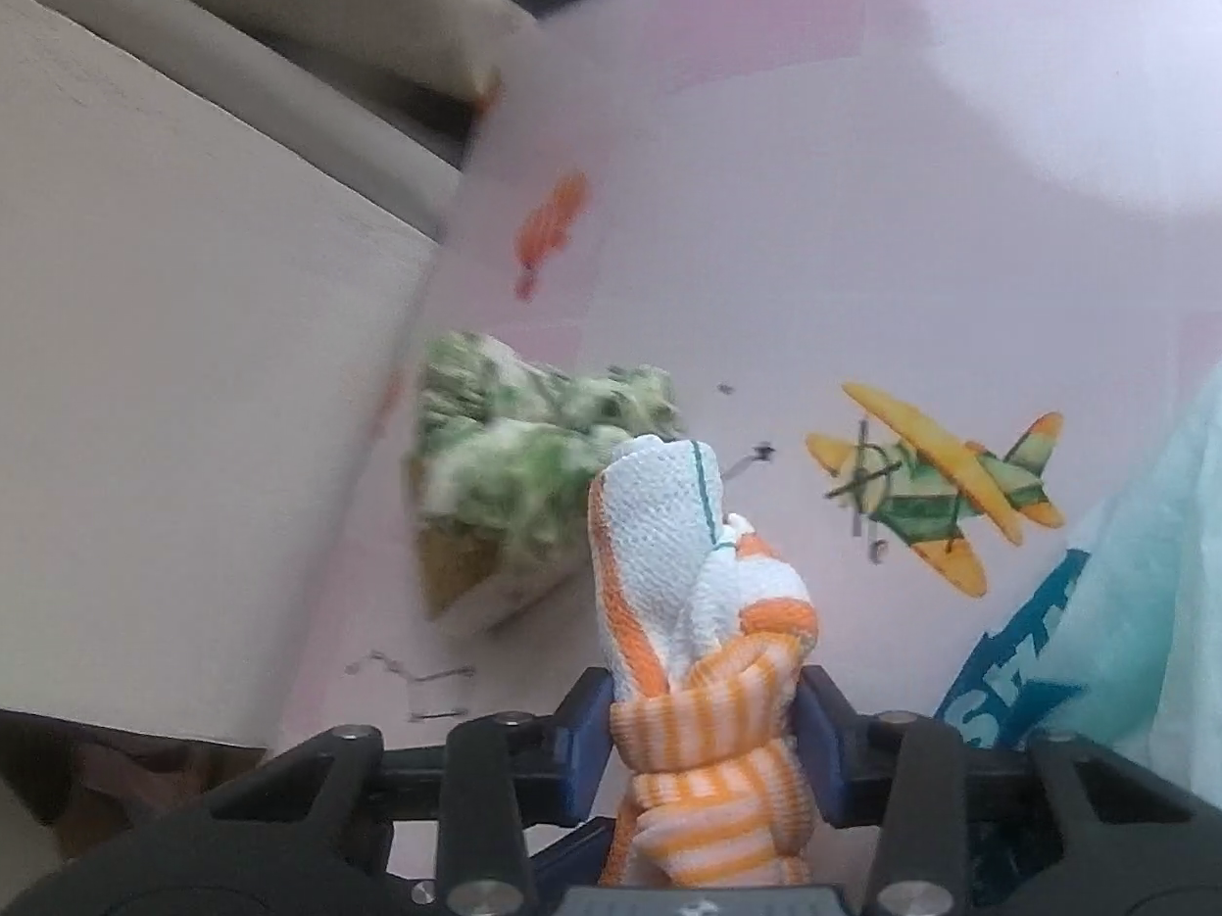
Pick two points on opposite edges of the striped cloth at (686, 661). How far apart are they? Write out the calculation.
Actual span ≈ 3.6 cm
Edges: (610, 665), (804, 657)
Apparent span = √((804 − 610)² + (665 − 657)²) = 194 px
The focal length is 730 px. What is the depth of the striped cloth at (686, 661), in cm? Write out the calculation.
Depth = focal length × actual span / apparent span = 730 × 3.6 / 194 = 13.5 cm
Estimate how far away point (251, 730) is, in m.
0.342
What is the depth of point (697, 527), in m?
0.140
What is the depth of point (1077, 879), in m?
0.057
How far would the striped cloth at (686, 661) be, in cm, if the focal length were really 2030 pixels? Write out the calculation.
Depth = focal length × actual span / apparent span = 2030 × 3.6 / 194 = 37.7 cm
